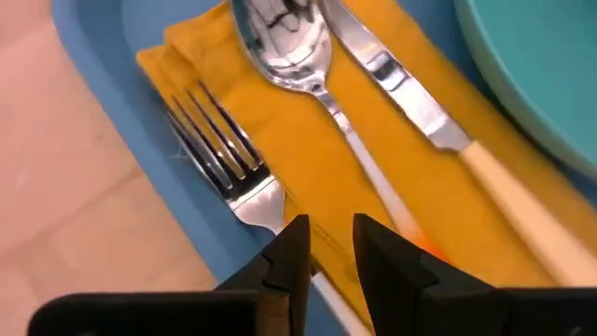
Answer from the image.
Q: Which way should the gripper move sideways to bump into the white handle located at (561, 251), right or left, from the camera's view?
A: Right
Q: Pulling the white handle toward the side edge of the photo it's closest to: left or right?
A: Right
